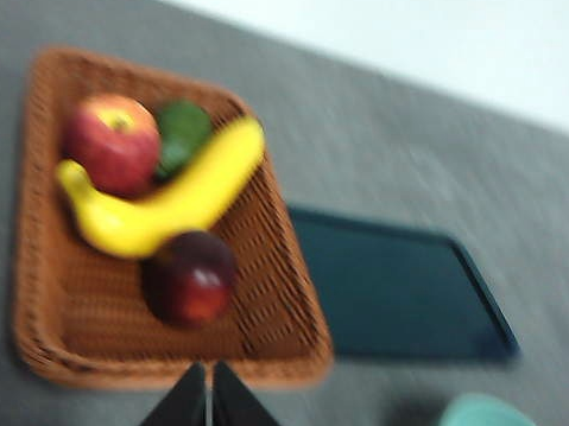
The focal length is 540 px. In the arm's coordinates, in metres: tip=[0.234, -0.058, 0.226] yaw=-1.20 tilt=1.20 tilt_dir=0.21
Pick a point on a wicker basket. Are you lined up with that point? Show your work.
Wicker basket: pixel (46, 319)
Going straight down, the gripper lands: below the image
Offset right in the image ≈ -0.037 m
Offset up in the image ≈ 0.115 m
Image right, in the arm's axes = (cos(yaw), sin(yaw)) = (cos(-1.20), sin(-1.20)) = (0.362, -0.932)
Image up, in the arm's axes = (-sin(yaw), cos(yaw)) = (0.932, 0.362)
Move = offset right * image right + offset up * image up = -0.037 * (0.362, -0.932) + 0.115 * (0.932, 0.362) = (0.094, 0.076) m
Target = tip + move = (0.234, -0.058) + (0.094, 0.076) = (0.328, 0.018) m
Length of the move = sqrt(0.094^2 + 0.076^2) = 0.121 m
Lined up (within 0.02 m)? 0.121 >= 0.02, so no
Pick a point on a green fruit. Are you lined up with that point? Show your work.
Green fruit: pixel (182, 134)
Going straight down, the gripper lands: below the image
Offset right in the image ≈ 0.024 m
Offset up in the image ≈ 0.301 m
Image right, in the arm's axes = (cos(yaw), sin(yaw)) = (cos(-1.20), sin(-1.20)) = (0.362, -0.932)
Image up, in the arm's axes = (-sin(yaw), cos(yaw)) = (0.932, 0.362)
Move = offset right * image right + offset up * image up = 0.024 * (0.362, -0.932) + 0.301 * (0.932, 0.362) = (0.289, 0.087) m
Target = tip + move = (0.234, -0.058) + (0.289, 0.087) = (0.523, 0.029) m
Length of the move = sqrt(0.289^2 + 0.087^2) = 0.302 m
Lined up (within 0.02 m)? 0.302 >= 0.02, so no
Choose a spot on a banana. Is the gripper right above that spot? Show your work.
Banana: pixel (166, 195)
Going straight down, the gripper lands: below the image
Offset right in the image ≈ 0.020 m
Offset up in the image ≈ 0.243 m
Image right, in the arm's axes = (cos(yaw), sin(yaw)) = (cos(-1.20), sin(-1.20)) = (0.362, -0.932)
Image up, in the arm's axes = (-sin(yaw), cos(yaw)) = (0.932, 0.362)
Move = offset right * image right + offset up * image up = 0.020 * (0.362, -0.932) + 0.243 * (0.932, 0.362) = (0.234, 0.069) m
Target = tip + move = (0.234, -0.058) + (0.234, 0.069) = (0.468, 0.011) m
Length of the move = sqrt(0.234^2 + 0.069^2) = 0.244 m
Lined up (within 0.02 m)? 0.244 >= 0.02, so no
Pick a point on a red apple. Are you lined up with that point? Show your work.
Red apple: pixel (112, 144)
Going straight down, the gripper lands: below the image
Offset right in the image ≈ -0.027 m
Offset up in the image ≈ 0.245 m
Image right, in the arm's axes = (cos(yaw), sin(yaw)) = (cos(-1.20), sin(-1.20)) = (0.362, -0.932)
Image up, in the arm's axes = (-sin(yaw), cos(yaw)) = (0.932, 0.362)
Move = offset right * image right + offset up * image up = -0.027 * (0.362, -0.932) + 0.245 * (0.932, 0.362) = (0.219, 0.114) m
Target = tip + move = (0.234, -0.058) + (0.219, 0.114) = (0.453, 0.056) m
Length of the move = sqrt(0.219^2 + 0.114^2) = 0.247 m
Lined up (within 0.02 m)? 0.247 >= 0.02, so no
